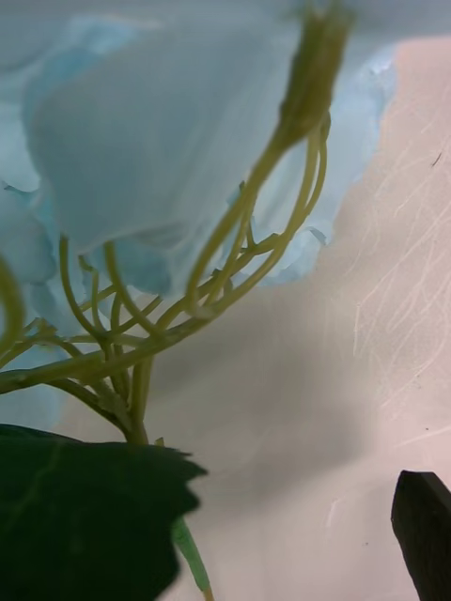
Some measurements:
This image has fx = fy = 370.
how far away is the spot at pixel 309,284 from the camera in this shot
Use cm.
roughly 11.6cm
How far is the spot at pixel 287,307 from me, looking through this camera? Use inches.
roughly 4.6in
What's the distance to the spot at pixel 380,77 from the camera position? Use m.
roughly 0.106m
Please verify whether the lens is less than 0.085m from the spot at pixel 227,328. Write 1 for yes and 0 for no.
0
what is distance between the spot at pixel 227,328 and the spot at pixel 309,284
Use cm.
roughly 3.0cm
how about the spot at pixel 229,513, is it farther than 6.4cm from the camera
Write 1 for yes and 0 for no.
1
